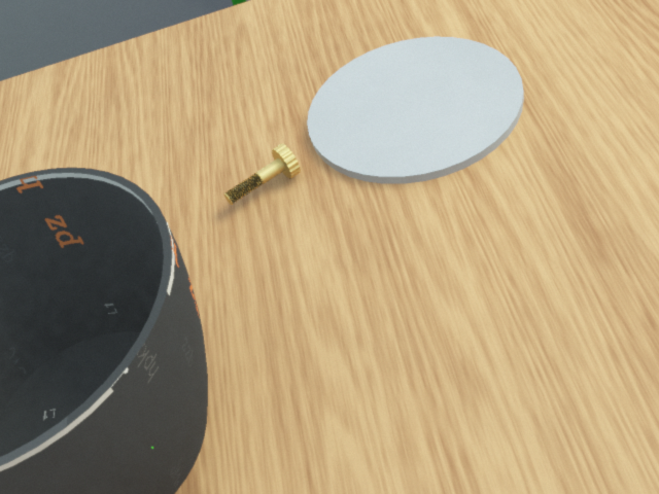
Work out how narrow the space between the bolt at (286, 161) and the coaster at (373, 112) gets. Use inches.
0.5 in

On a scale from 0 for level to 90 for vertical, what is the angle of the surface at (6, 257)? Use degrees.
82°

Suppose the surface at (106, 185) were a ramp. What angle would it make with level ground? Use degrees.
88°

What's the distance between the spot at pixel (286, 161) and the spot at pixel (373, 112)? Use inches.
1.9 in

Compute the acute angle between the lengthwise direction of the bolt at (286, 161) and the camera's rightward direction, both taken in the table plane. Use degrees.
35°

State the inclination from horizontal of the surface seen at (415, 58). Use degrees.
0°

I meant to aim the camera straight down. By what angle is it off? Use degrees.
44°

